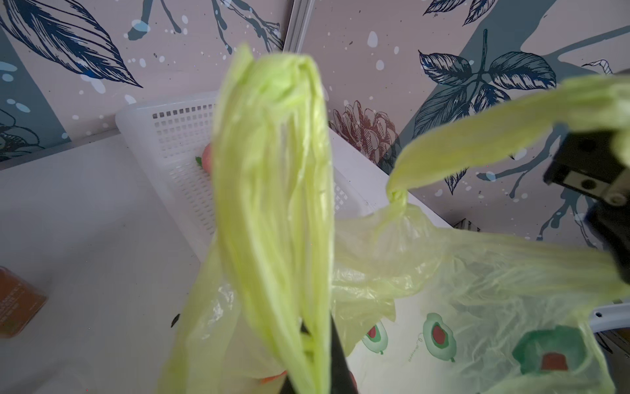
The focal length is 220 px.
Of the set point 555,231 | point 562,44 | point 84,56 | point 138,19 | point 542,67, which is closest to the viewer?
point 84,56

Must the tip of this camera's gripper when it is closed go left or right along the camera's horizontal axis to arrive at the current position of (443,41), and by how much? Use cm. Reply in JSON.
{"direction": "right", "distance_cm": 30.0}

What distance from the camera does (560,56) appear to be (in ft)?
1.40

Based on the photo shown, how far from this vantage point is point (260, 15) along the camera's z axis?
0.60 metres

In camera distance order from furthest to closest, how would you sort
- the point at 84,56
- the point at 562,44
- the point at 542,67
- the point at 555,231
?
1. the point at 555,231
2. the point at 542,67
3. the point at 562,44
4. the point at 84,56

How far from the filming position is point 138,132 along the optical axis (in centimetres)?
33.8

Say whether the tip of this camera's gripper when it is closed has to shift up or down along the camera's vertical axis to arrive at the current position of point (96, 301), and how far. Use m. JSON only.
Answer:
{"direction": "down", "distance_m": 0.075}

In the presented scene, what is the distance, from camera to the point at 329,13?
0.61 meters

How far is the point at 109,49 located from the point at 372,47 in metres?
0.57

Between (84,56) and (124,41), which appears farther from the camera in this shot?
(124,41)

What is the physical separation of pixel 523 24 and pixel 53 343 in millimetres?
858

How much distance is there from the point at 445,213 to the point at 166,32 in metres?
0.84

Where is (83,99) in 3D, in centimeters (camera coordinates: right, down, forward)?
(-40.7, -15.4, 38.9)

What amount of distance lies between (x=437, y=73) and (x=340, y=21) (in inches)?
11.53

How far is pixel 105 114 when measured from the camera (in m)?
0.43

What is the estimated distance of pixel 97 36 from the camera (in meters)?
0.36

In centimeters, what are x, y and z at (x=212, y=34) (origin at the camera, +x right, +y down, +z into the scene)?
(-23.7, -34.7, 51.9)

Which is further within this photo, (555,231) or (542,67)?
(555,231)

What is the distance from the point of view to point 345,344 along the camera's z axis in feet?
0.83

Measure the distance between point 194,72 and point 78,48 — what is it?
209mm

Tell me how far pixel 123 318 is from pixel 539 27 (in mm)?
818

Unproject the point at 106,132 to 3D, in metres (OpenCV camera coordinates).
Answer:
(-0.408, -0.112, 0.436)

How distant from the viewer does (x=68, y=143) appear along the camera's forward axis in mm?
396

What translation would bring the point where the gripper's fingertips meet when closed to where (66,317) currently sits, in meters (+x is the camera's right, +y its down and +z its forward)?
(-0.286, 0.084, 0.160)

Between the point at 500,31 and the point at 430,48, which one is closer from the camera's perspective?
the point at 500,31

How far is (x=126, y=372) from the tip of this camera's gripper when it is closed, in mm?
293

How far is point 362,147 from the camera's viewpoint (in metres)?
0.76
